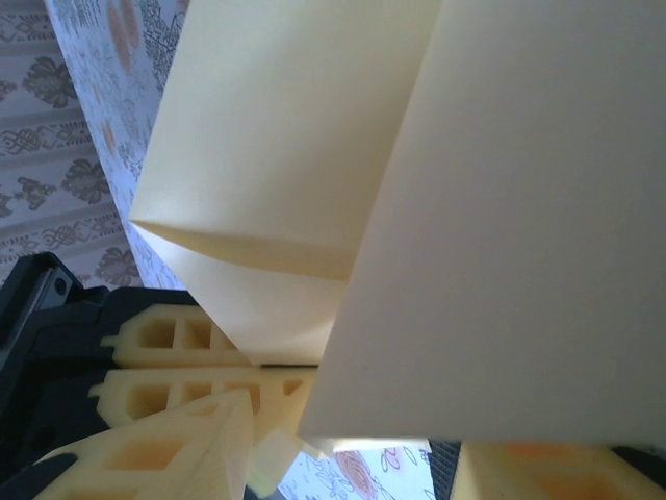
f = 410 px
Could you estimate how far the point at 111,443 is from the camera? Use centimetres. Its depth is about 6.5cm.
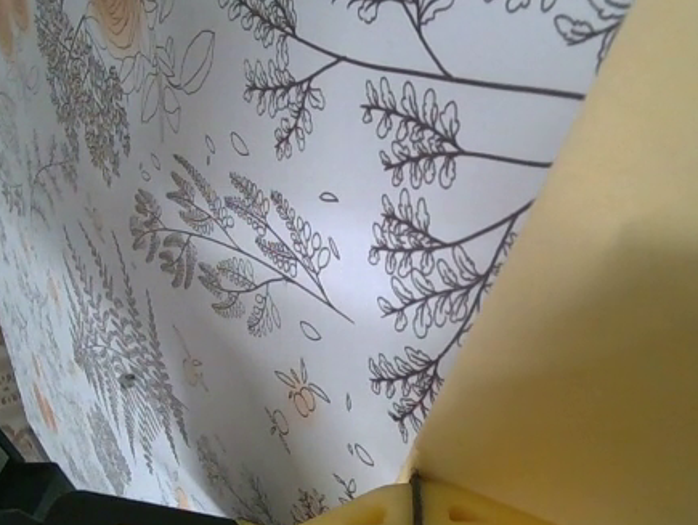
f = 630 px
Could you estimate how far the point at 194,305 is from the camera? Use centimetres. Its depth is about 16.1cm.
